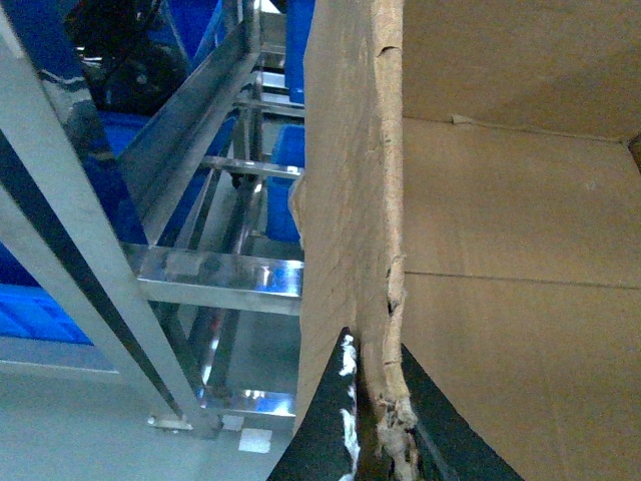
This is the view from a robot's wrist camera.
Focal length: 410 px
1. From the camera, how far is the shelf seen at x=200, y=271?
35.8 centimetres
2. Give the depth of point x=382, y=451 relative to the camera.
7.1 centimetres
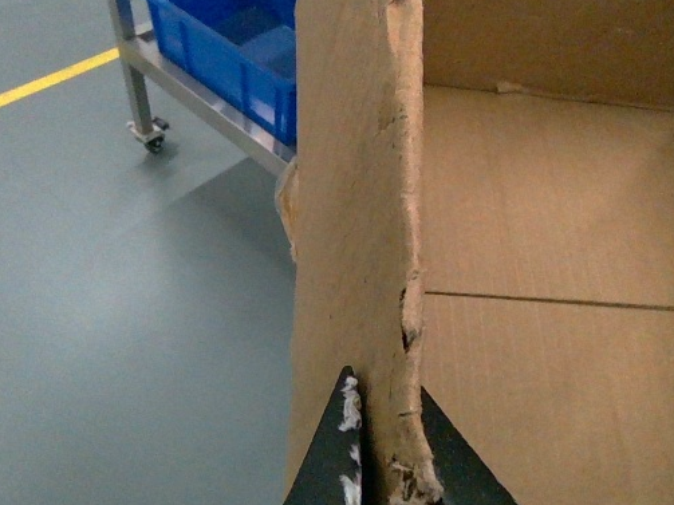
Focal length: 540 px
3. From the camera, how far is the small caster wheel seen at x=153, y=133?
154.4 centimetres
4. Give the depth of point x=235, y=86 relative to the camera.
107.0 centimetres
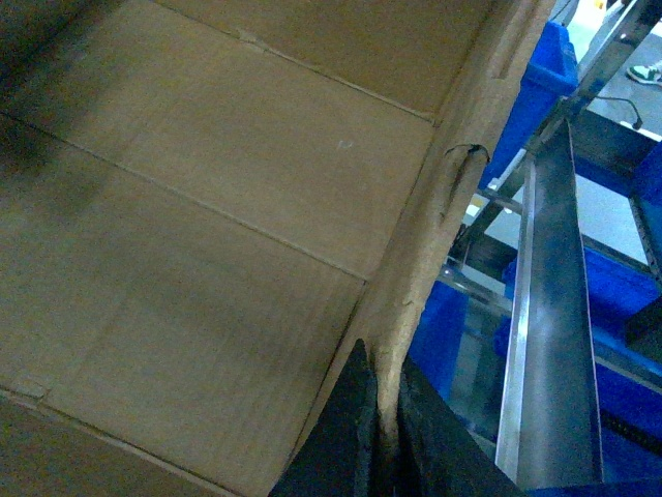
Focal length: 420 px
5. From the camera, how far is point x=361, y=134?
32.2 centimetres
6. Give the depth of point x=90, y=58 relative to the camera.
31.8 centimetres
